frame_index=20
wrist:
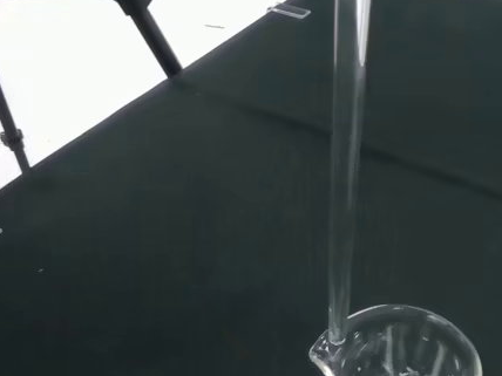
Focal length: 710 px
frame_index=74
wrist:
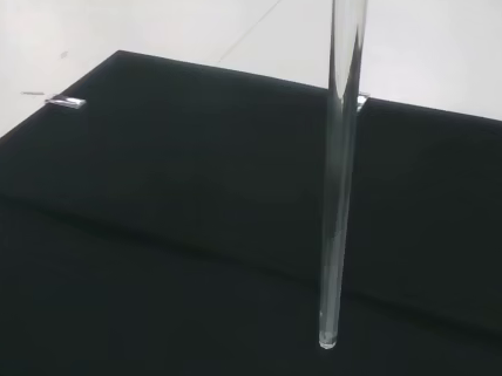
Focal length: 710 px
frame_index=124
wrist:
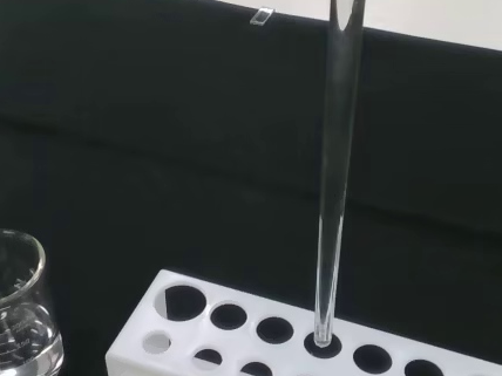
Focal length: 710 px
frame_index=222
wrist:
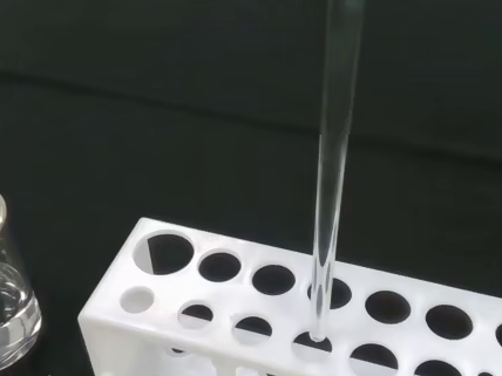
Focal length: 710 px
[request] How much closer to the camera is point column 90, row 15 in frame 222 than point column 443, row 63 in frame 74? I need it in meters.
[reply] 1.708m
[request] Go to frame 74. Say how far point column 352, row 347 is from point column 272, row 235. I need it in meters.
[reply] roughly 0.152m
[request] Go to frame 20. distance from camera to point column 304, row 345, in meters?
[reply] roughly 0.448m
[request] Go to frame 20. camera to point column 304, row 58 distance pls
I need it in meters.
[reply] roughly 0.731m
